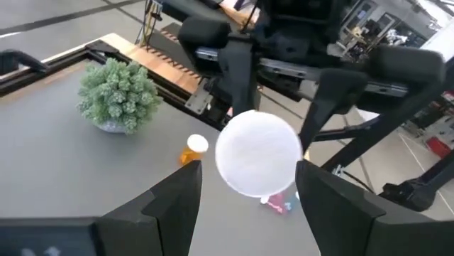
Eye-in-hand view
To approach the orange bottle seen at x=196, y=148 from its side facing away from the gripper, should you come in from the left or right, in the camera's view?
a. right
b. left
b
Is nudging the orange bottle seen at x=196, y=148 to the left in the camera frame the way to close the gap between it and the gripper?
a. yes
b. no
b
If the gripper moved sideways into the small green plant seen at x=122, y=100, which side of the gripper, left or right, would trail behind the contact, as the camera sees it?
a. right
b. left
a
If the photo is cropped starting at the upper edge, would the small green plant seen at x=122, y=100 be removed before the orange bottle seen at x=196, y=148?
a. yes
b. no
a
